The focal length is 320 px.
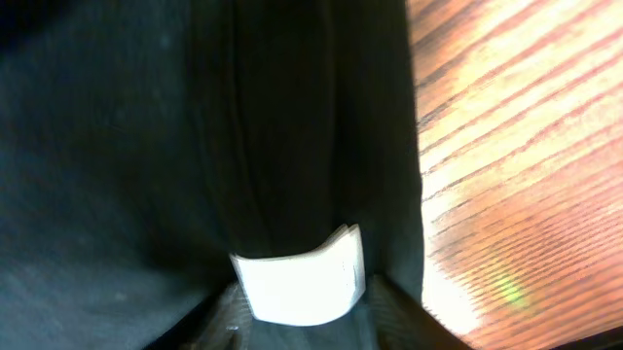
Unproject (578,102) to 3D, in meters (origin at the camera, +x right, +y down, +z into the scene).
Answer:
(0.090, -0.024, 0.105)

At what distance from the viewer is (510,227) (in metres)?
0.129

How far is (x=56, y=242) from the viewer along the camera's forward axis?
0.120 m

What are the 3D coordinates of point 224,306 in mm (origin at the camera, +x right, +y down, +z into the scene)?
(-19, 30, 71)

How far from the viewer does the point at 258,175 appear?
0.103 m

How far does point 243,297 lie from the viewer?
0.297 feet

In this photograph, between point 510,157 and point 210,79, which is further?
point 510,157

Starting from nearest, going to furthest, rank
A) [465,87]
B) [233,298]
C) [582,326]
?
[233,298]
[465,87]
[582,326]

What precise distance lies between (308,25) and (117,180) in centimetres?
8.3

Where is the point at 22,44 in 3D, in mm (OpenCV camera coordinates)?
(-82, -37, 90)

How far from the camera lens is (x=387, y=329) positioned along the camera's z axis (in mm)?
76

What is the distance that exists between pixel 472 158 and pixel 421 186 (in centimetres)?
2.0

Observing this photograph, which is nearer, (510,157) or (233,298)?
(233,298)

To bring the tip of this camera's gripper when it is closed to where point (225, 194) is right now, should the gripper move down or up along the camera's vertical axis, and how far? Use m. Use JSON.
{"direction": "up", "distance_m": 0.028}

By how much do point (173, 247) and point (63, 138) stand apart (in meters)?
0.053

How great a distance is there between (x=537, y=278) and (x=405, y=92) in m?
0.114

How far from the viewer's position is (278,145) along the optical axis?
0.325ft

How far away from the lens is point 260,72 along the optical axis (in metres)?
0.090

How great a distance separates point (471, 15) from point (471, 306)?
130mm

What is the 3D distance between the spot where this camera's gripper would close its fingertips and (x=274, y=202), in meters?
0.029

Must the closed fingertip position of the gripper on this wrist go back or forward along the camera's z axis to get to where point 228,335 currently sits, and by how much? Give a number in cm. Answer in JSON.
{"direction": "back", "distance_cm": 1.9}

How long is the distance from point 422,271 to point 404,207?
0.040 metres

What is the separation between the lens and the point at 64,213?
0.114m

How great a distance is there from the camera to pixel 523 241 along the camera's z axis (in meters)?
0.133

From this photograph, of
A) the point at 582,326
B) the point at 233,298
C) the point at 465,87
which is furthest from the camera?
the point at 582,326

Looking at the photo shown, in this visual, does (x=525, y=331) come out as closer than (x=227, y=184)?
No

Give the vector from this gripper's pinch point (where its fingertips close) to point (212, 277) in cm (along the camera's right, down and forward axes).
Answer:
(-4.0, 0.8, 3.6)
